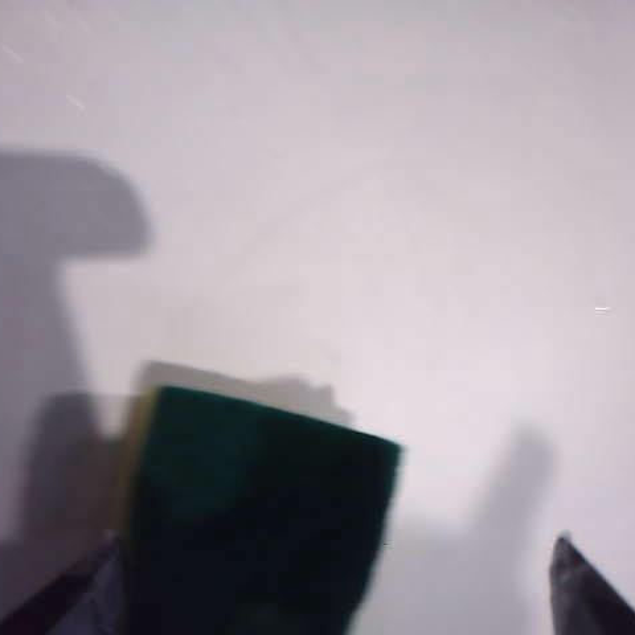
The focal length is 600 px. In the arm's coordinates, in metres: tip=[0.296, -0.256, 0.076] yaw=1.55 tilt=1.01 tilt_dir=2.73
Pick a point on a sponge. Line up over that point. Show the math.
Sponge: pixel (258, 517)
Going straight down, the gripper lands at: (230, 559)
Error right in the picture ≈ 0.006 m
Error up in the picture ≈ 0.009 m
Picture right, in the arm's axes = (cos(yaw), sin(yaw)) = (cos(1.55), sin(1.55)) = (0.021, 1.000)
Picture up, in the arm's axes = (-sin(yaw), cos(yaw)) = (-1.000, 0.021)
Move = error right · picture right + error up · picture up = 0.006 · (0.021, 1.000) + 0.009 · (-1.000, 0.021) = (-0.009, 0.006) m
Goal = tip + move = (0.296, -0.256) + (-0.009, 0.006) = (0.287, -0.250) m
Length of the move = √((-0.009)² + 0.006²) = 0.011 m
Lined up already (within 0.02 m)? 0.011 < 0.02, so yes
